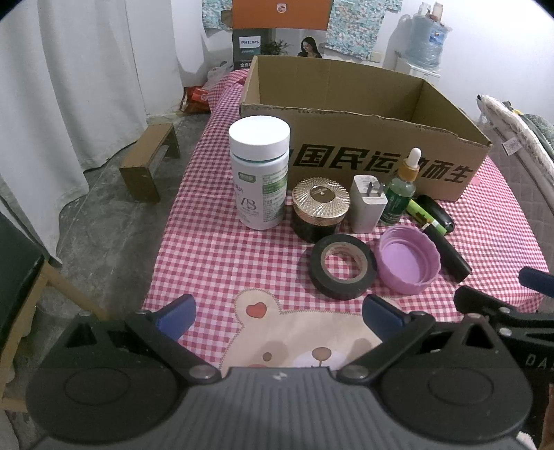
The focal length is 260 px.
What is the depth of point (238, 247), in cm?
25.8
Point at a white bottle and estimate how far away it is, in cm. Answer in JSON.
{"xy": [258, 139], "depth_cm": 19.4}
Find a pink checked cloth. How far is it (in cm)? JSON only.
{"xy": [210, 258], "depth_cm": 25.0}
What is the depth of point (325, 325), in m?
0.21
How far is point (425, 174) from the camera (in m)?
0.28
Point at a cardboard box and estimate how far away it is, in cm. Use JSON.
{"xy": [356, 119], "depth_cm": 22.3}
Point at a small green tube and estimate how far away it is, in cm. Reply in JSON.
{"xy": [414, 210], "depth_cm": 28.5}
